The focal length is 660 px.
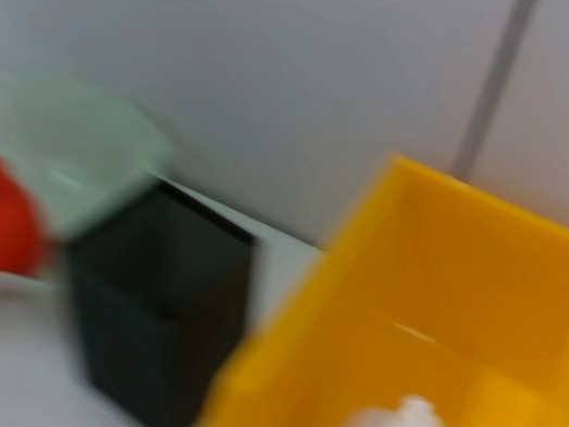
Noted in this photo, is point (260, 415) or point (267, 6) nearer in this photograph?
point (260, 415)

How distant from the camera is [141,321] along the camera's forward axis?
0.29 m

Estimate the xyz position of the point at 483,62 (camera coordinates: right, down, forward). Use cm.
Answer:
(10.3, -7.8, 35.0)

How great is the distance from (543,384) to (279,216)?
0.671 feet

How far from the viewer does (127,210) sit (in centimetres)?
32.8

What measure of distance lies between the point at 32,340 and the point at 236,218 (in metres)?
0.17

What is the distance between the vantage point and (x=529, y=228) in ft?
1.19

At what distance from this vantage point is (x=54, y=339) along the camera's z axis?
386 millimetres

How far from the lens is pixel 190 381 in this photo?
0.33 m

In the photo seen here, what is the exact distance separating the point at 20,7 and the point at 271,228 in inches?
9.51

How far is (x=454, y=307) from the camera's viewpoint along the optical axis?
0.41m

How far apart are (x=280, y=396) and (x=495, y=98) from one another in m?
0.19

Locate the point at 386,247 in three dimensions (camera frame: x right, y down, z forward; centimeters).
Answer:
(5.9, 2.0, 38.7)

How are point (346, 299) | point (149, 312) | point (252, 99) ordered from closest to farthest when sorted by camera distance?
1. point (149, 312)
2. point (346, 299)
3. point (252, 99)

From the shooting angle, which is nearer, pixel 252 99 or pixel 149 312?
pixel 149 312

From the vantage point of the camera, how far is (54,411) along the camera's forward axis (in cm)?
35.4

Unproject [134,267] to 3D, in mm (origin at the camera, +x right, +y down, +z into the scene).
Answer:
(-70, 25, 306)

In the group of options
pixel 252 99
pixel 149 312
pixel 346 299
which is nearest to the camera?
pixel 149 312

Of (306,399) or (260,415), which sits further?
(306,399)

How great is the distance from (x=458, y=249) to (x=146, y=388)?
19.1 cm

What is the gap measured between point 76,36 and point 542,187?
325 millimetres

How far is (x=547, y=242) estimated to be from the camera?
1.183ft

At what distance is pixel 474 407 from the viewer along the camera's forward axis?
1.301ft
